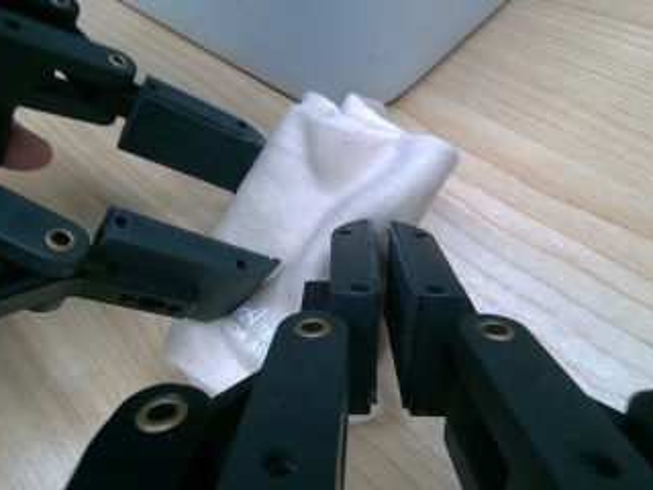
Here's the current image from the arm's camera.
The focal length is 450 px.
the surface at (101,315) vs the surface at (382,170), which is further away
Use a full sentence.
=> Of the surface at (101,315) and the surface at (382,170), the one with the larger depth is the surface at (101,315).
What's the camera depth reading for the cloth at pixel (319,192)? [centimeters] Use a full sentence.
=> From the viewpoint of this photo, the cloth at pixel (319,192) is 10.5 cm away.
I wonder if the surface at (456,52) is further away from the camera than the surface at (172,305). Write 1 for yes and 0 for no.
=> 1
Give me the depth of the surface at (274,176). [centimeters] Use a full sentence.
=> Along the camera's viewing axis, the surface at (274,176) is 11.1 cm out.
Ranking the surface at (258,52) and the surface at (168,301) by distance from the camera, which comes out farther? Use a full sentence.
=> Between the surface at (258,52) and the surface at (168,301), the object deeper in the scene is the surface at (258,52).
